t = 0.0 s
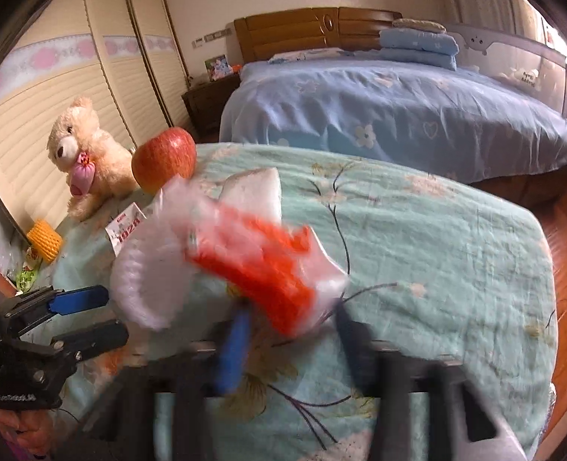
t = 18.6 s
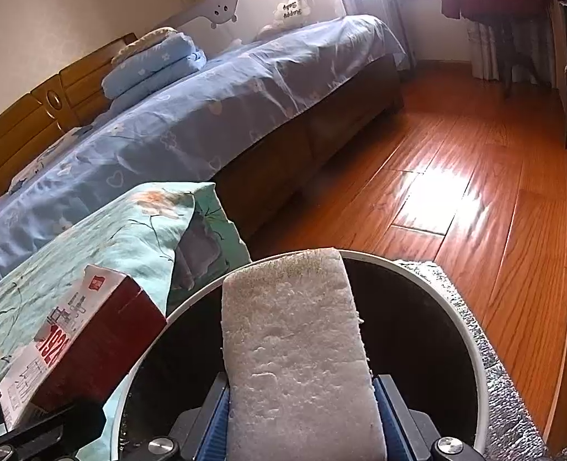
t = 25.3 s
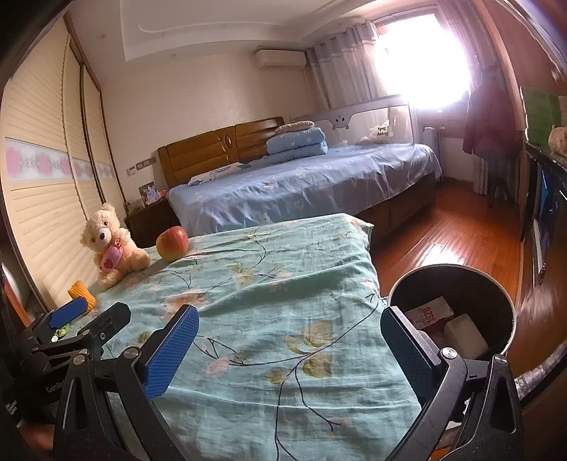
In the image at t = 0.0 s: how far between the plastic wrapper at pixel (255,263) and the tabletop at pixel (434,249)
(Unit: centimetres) 12.3
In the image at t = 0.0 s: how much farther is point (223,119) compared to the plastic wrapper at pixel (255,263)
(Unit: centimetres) 36.4
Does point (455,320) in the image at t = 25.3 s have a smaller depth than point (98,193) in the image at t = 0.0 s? yep
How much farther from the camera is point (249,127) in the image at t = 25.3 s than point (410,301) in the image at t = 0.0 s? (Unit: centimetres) 247.3
